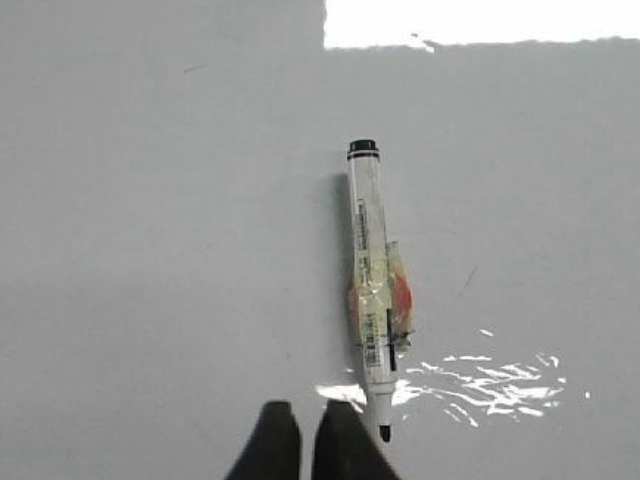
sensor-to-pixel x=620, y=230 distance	14 inches.
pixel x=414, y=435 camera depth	13 inches.
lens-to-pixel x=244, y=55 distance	14 inches.
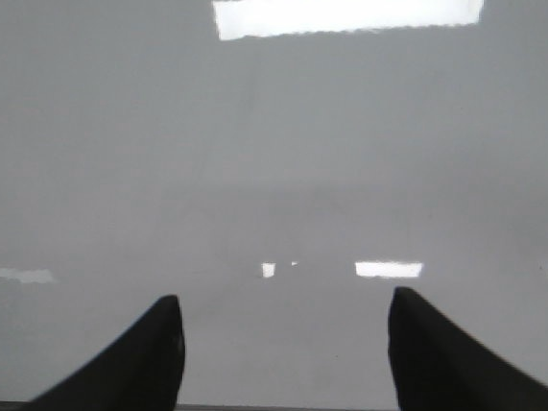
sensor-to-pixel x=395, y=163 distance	12 inches.
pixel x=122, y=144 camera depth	13 inches.
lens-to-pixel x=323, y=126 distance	13 inches.
